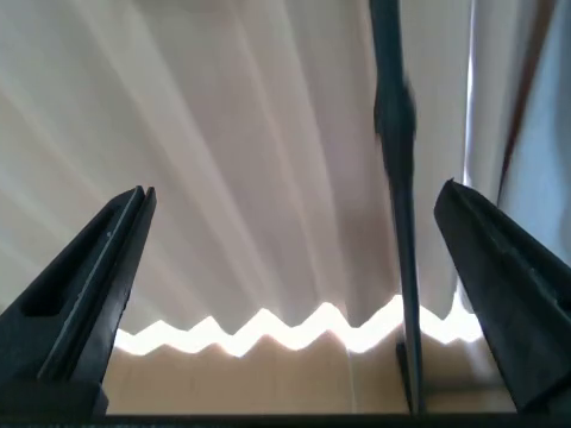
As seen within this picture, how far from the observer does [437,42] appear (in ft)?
1.419

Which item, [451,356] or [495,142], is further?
[451,356]

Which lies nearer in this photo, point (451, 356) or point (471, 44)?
point (471, 44)

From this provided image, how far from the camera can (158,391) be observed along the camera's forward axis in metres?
1.023

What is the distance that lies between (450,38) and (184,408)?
0.994m

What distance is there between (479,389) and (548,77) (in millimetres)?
672

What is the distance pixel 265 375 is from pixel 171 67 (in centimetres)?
78.3

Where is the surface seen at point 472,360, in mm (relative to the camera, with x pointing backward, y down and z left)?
(-862, 323, -411)

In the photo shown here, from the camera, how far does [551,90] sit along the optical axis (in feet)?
1.343

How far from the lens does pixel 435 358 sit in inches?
34.81

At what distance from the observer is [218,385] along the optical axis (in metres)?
0.990

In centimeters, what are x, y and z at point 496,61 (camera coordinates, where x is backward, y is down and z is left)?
(-43.4, -16.9, -23.3)

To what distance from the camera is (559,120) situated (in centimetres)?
42.3

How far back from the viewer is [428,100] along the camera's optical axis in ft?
1.612

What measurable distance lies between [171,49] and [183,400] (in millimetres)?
879

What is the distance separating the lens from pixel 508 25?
40.2 cm

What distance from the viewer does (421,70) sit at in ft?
1.512

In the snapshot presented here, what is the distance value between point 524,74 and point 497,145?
0.321ft

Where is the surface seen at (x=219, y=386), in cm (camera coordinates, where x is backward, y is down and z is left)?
(-98.6, 44.8, 17.1)

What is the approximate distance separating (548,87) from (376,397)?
717 mm
